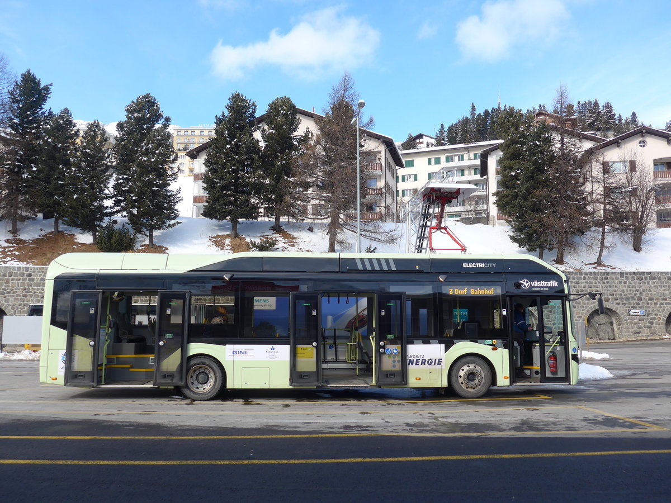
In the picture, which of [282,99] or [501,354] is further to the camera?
[282,99]

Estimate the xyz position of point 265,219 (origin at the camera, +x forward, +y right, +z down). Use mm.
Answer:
(44906, -6473, -2990)

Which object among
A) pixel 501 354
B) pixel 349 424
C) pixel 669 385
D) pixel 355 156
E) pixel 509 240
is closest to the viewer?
pixel 349 424

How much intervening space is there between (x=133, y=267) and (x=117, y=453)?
207 inches

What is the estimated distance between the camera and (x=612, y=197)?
1497 inches

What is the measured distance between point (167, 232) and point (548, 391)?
105 feet

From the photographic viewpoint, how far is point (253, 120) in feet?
127

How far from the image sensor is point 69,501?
15.5 ft

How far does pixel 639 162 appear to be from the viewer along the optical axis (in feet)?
154

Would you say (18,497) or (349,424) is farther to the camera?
(349,424)

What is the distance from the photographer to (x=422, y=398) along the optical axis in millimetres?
11234

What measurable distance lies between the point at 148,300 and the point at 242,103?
29.6m

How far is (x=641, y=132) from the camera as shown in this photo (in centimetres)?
4944

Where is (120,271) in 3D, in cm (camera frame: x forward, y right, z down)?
(1073, -478, 45)

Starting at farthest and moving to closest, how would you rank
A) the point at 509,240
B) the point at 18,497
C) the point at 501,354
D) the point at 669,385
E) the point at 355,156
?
1. the point at 509,240
2. the point at 355,156
3. the point at 669,385
4. the point at 501,354
5. the point at 18,497

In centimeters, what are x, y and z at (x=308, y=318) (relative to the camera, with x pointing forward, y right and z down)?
(1065, -60, 149)

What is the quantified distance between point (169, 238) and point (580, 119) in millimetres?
37939

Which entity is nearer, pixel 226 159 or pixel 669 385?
pixel 669 385

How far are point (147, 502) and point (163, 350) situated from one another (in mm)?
6013

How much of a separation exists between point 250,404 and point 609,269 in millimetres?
32316

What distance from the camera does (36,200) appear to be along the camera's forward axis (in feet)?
113

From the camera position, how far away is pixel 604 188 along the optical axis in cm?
3719

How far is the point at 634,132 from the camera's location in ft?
160
